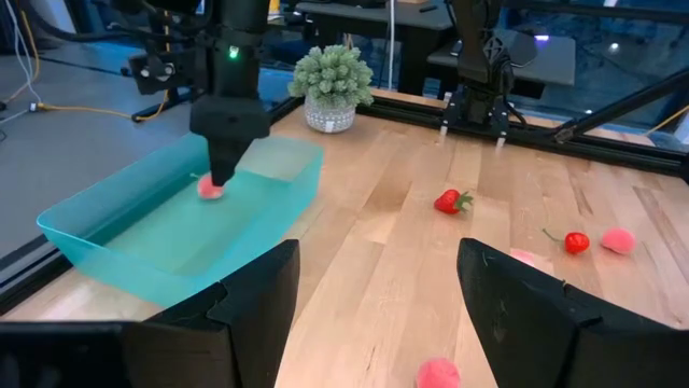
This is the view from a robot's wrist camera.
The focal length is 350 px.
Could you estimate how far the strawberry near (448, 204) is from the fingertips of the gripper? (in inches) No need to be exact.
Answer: 15 inches
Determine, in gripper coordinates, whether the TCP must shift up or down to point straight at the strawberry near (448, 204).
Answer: down
